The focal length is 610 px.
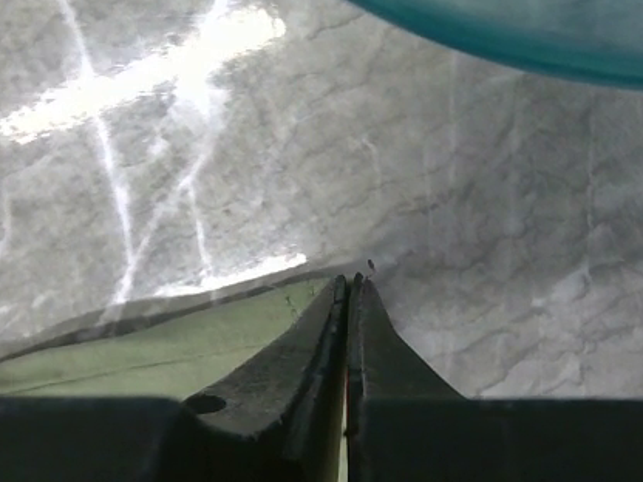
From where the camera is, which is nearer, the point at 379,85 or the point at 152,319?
the point at 379,85

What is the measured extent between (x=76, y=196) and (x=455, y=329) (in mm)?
106

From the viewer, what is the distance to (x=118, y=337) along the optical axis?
0.179 meters

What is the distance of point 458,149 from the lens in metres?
0.143

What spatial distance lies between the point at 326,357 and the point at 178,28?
0.088m

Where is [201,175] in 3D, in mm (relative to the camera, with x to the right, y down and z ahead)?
(-30, -17, 156)

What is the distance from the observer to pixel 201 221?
16.1 cm

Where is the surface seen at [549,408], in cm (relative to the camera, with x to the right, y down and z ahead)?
(1.3, 0.9, 3.3)

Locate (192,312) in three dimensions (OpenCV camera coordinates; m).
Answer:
(-0.035, 0.020, 0.172)

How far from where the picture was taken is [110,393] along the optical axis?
0.182 m

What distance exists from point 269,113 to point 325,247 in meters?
0.037

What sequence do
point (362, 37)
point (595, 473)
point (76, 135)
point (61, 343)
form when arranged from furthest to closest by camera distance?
point (61, 343) → point (76, 135) → point (362, 37) → point (595, 473)

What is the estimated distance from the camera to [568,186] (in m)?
0.142

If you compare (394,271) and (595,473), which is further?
(394,271)

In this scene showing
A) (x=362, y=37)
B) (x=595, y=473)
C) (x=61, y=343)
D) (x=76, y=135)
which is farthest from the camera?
(x=61, y=343)

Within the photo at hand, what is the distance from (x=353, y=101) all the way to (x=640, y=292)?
8.8cm

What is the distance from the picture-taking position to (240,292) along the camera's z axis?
16.7 centimetres

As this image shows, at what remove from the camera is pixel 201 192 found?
0.158 meters

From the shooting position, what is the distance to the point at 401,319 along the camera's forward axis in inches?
6.43

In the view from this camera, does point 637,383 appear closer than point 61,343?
Yes

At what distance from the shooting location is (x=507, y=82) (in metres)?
0.135
